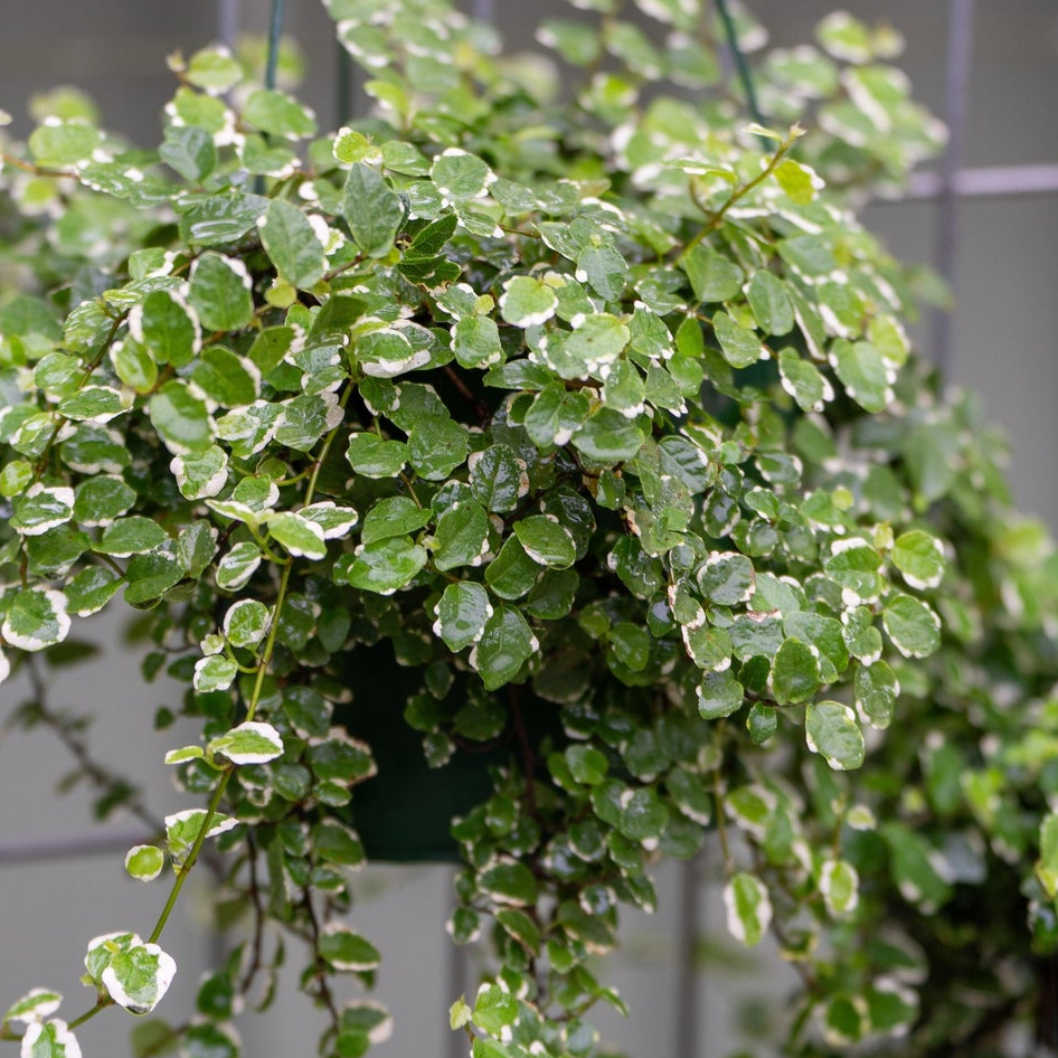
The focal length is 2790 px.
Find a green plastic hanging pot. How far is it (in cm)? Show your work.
Position in the image: (406, 768)
Endpoints: (386, 641), (438, 862)
Span in the image = sqrt((438 - 386)**2 + (862 - 641)**2) = 227 px
True span ~ 6.6 cm
Depth = focal length * true span / span in the image = 2790 * 6.6 / 227 = 81.1 cm
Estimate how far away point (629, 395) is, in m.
0.72
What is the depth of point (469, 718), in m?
0.78
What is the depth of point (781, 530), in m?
0.76
